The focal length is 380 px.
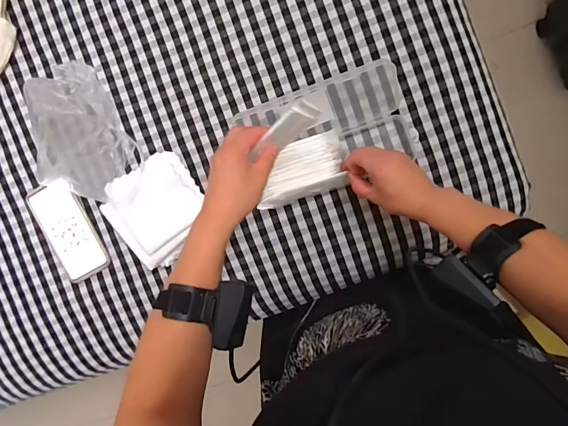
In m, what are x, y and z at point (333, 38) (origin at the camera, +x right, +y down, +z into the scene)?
(0.071, -0.253, 0.551)

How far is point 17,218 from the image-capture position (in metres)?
0.648

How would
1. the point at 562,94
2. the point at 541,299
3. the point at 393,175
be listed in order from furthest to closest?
the point at 562,94
the point at 393,175
the point at 541,299

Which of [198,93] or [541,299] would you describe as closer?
[541,299]

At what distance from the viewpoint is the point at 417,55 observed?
0.544m

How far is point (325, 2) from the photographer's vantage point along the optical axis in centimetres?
55.0

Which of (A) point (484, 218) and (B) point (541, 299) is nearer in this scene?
(B) point (541, 299)

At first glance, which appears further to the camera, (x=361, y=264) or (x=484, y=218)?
(x=361, y=264)

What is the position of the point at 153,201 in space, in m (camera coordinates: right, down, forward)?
(-0.194, -0.017, 0.566)

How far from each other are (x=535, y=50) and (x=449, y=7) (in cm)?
93.5

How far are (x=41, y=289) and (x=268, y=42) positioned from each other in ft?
1.823

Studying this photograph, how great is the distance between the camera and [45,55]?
0.626 metres

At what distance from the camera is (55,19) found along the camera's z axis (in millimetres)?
619

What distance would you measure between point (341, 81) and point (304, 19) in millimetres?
106

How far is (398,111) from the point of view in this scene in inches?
21.62

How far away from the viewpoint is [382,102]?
1.810 ft

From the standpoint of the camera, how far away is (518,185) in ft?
1.889

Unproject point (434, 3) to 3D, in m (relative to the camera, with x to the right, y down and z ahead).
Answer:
(0.215, -0.300, 0.545)

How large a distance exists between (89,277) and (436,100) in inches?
24.20

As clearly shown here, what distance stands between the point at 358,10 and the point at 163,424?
0.566m

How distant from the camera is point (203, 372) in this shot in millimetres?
409

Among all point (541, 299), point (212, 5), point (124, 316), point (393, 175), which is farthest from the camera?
point (124, 316)

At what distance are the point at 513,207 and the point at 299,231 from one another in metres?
0.327
